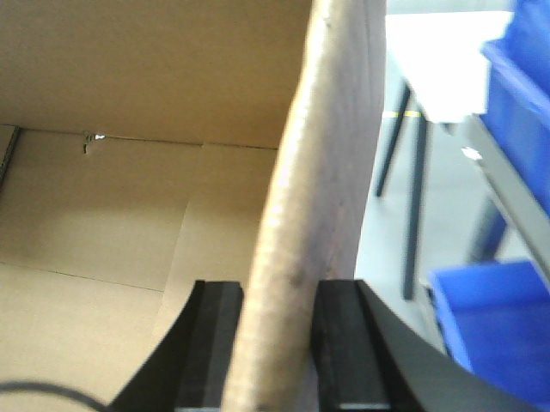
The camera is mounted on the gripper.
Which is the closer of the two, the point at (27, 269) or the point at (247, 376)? The point at (247, 376)
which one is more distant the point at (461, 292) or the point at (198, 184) The point at (461, 292)
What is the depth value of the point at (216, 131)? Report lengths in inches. About 13.0 inches
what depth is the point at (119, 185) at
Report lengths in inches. About 14.5 inches
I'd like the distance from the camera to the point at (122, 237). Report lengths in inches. About 14.2 inches
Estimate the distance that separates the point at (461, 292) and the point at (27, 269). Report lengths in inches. About 34.8 inches
